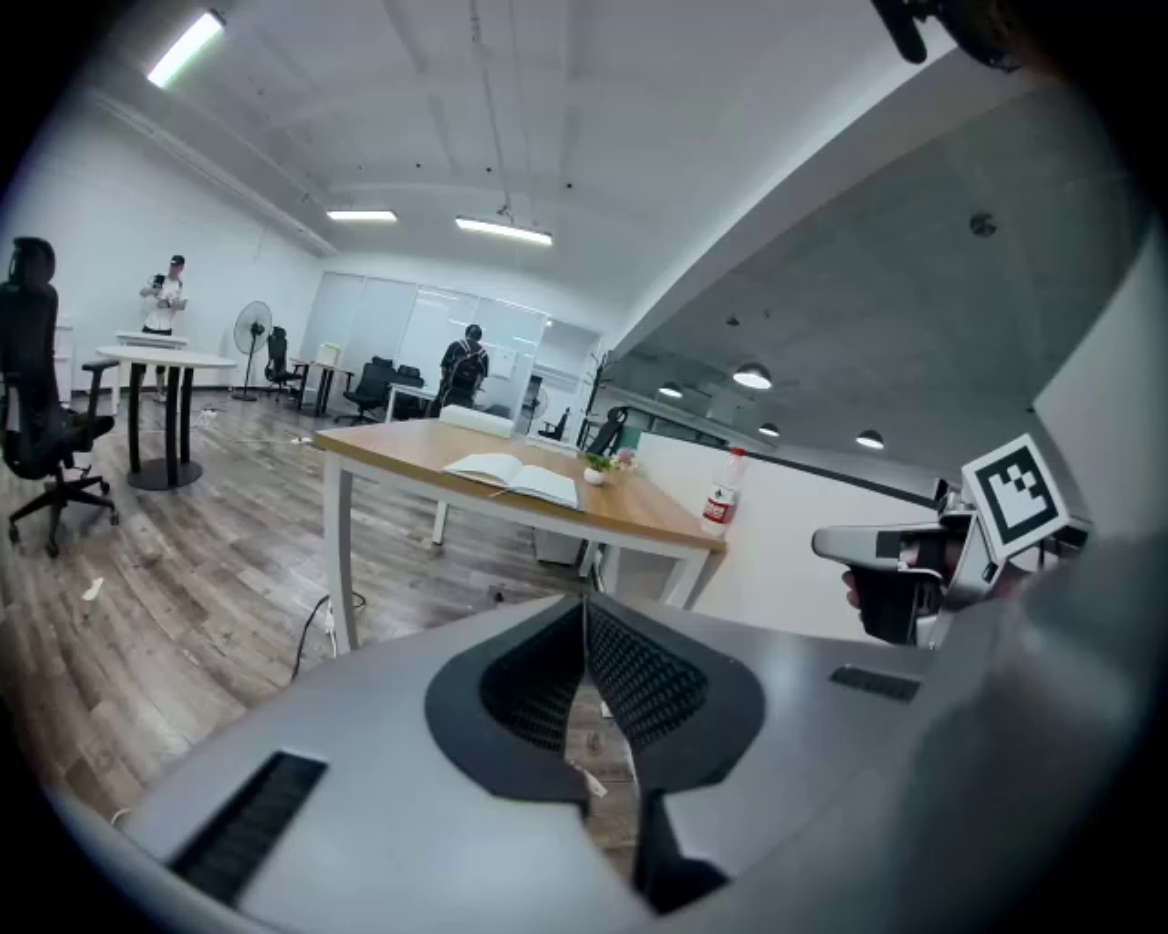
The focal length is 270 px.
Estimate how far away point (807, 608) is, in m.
0.35
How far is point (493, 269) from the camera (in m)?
3.58
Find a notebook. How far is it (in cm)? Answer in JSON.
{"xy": [537, 487], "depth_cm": 56.7}
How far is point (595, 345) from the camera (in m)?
4.18
